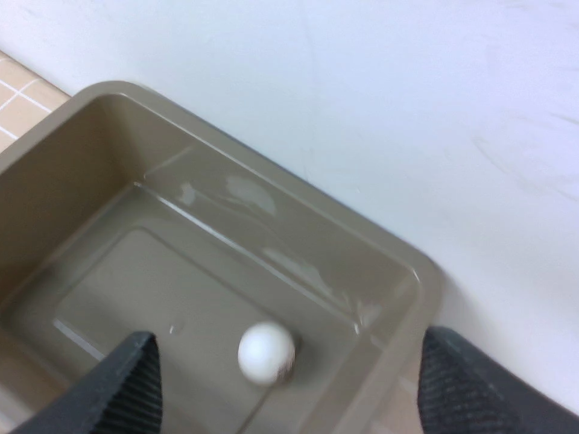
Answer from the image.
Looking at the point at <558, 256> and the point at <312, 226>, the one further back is the point at <312, 226>.
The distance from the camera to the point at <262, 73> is 32.6 centimeters.
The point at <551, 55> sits 20.5 centimeters from the camera.
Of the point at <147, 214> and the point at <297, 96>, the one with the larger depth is the point at <147, 214>.
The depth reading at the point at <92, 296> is 41.5 centimeters.
